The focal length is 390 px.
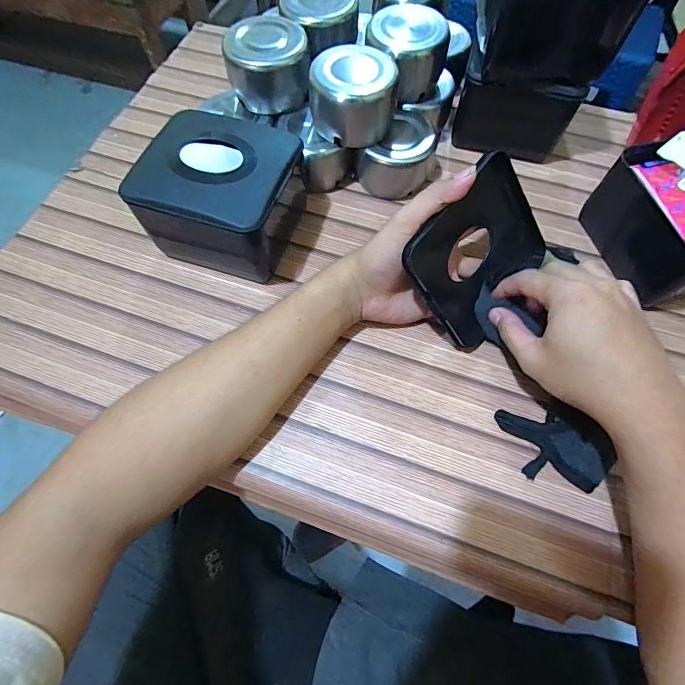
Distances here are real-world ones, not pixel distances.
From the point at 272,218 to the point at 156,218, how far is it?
116mm

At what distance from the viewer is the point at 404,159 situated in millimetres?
383

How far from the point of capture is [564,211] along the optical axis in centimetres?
42.1

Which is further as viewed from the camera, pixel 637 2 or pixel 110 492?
pixel 637 2

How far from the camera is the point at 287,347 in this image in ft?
0.968

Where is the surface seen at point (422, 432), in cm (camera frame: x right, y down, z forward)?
(6.6, 7.4, 31.9)

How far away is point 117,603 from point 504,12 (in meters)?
0.659

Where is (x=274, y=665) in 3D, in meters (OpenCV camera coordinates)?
(-0.073, 0.345, 0.412)

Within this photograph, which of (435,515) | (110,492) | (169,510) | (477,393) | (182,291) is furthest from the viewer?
(182,291)

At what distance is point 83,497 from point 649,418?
345 mm

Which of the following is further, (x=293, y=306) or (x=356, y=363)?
(x=356, y=363)

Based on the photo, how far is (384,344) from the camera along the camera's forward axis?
349 millimetres

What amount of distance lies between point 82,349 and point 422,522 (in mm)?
328

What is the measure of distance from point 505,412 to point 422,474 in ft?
0.291

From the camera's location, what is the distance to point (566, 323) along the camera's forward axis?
0.262 meters

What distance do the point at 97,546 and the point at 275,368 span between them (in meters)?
0.152

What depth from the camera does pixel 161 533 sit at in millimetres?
428

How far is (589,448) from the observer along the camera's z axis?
300 mm

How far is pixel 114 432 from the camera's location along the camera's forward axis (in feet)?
0.816

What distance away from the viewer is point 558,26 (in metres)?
0.325

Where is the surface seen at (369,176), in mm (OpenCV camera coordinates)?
(29, -176, 410)

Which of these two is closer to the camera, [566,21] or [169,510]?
[169,510]

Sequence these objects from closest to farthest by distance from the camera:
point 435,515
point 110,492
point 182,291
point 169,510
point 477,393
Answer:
1. point 110,492
2. point 169,510
3. point 435,515
4. point 477,393
5. point 182,291
